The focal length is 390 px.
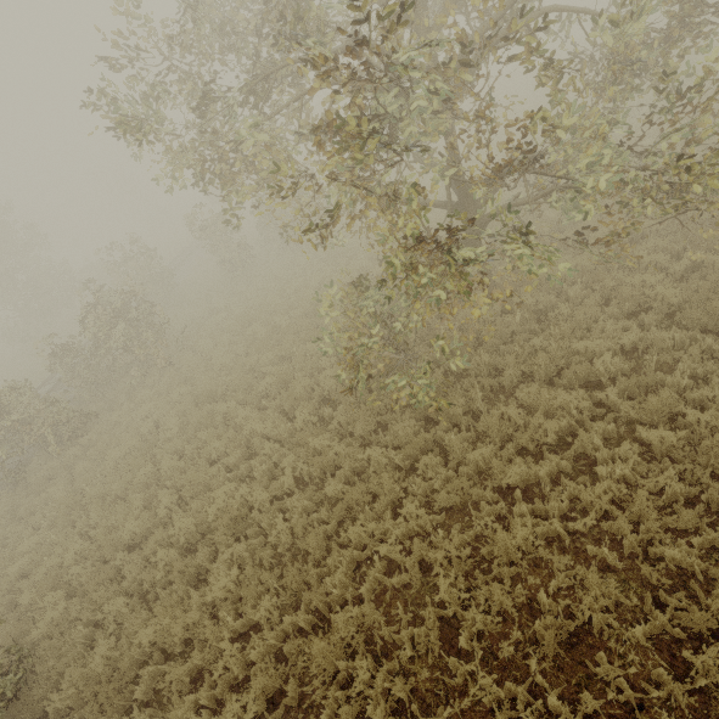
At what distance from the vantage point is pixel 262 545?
7770 millimetres

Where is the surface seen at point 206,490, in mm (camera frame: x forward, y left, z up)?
(9508, 3714, -3160)

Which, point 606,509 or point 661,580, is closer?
point 661,580

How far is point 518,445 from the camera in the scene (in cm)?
714

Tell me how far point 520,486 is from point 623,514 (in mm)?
1420

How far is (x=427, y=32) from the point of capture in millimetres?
7254

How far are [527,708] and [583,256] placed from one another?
9.10m

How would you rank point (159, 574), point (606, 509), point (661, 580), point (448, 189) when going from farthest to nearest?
point (159, 574) → point (448, 189) → point (606, 509) → point (661, 580)

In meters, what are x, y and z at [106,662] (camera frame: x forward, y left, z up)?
(6.86, 4.37, -5.21)

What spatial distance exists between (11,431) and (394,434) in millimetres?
12860

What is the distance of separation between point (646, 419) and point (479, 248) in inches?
164

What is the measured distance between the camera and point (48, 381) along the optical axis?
19.1m

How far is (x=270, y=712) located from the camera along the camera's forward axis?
18.4 ft

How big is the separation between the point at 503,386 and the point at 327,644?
5716mm

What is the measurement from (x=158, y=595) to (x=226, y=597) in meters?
1.72

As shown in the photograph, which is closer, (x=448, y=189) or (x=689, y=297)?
(x=448, y=189)

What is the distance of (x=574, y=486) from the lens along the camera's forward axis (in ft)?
19.9

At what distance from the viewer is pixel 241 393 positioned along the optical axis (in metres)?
11.9

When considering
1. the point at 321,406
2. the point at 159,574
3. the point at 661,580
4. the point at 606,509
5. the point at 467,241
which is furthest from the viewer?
the point at 321,406

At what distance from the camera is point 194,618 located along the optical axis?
6.73 meters

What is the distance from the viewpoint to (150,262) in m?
21.1

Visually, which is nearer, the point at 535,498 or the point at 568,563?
the point at 568,563
